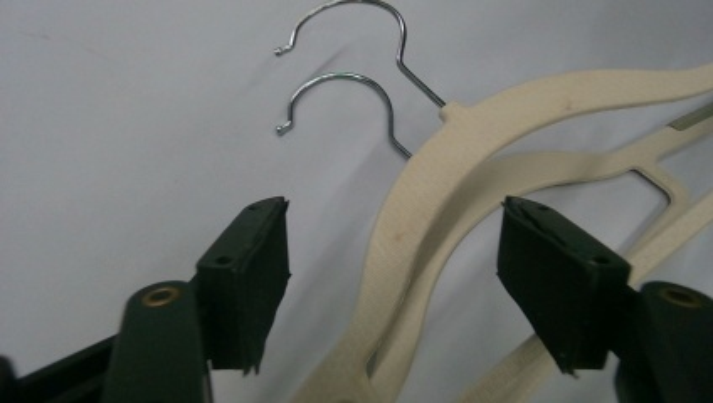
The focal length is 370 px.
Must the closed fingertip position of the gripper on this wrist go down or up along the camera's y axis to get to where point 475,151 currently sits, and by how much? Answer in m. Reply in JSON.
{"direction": "up", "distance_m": 0.022}

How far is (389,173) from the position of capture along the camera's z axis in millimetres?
154

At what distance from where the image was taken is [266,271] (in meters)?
0.081

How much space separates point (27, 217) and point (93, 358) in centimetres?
11.9

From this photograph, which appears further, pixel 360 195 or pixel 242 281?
pixel 360 195

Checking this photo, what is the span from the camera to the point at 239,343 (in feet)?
0.225

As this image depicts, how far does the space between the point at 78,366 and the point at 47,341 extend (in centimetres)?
8.8

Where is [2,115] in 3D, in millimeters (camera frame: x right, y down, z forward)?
(-160, -39, 164)

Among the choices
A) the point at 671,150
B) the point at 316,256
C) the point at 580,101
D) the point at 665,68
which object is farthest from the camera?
the point at 665,68

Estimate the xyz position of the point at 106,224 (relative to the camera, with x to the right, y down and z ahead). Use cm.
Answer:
(-9.8, 0.9, 14.2)

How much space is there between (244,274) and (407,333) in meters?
0.075

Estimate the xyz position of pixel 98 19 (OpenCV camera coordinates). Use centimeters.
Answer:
(-13.7, -9.7, 19.1)

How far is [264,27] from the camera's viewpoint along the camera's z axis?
7.50 inches

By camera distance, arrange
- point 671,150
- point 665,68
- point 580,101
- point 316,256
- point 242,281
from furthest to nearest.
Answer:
point 665,68
point 671,150
point 316,256
point 580,101
point 242,281

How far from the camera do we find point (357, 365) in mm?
93

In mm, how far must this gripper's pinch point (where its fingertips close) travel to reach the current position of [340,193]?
41

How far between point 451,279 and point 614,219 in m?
0.074

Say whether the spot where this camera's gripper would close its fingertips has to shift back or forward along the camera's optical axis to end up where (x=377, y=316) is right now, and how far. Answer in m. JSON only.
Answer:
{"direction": "back", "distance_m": 0.022}

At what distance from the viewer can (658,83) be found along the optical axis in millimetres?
118

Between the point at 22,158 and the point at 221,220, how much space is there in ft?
0.305

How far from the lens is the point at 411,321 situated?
0.126m

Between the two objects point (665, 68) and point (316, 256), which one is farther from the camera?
point (665, 68)

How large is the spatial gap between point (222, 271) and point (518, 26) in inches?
7.93

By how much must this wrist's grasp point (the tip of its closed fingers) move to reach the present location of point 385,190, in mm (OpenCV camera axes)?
(2, -12, 38)

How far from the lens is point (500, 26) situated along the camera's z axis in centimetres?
19.5

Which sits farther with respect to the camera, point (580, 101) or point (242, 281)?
point (580, 101)

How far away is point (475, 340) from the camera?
0.415 ft
